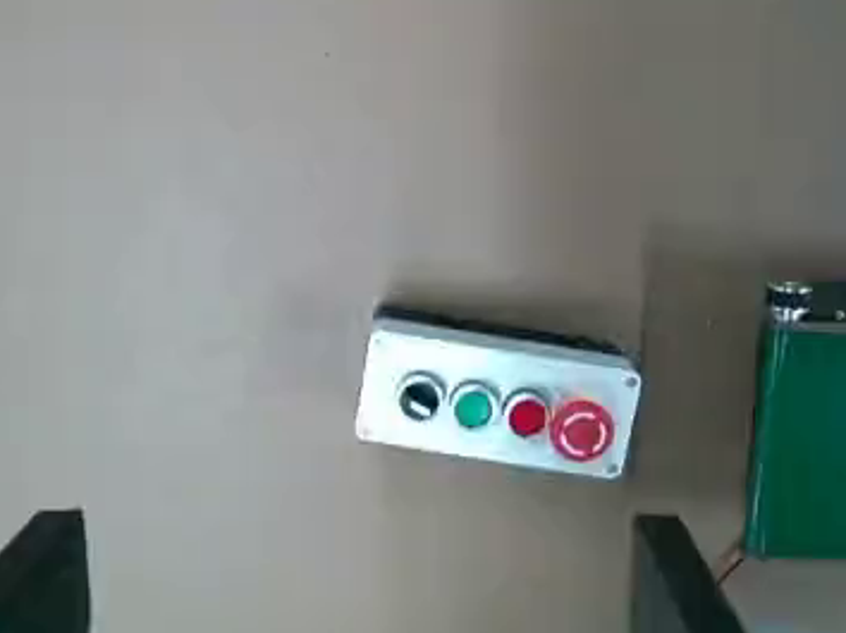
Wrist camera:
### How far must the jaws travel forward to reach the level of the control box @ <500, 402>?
40.2 centimeters

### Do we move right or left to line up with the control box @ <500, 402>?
Right

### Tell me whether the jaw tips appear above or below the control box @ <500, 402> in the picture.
Below

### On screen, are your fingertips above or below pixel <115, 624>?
Above

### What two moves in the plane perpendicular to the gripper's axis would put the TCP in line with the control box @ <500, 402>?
Right by 5.4 centimeters and down by 10.8 centimeters

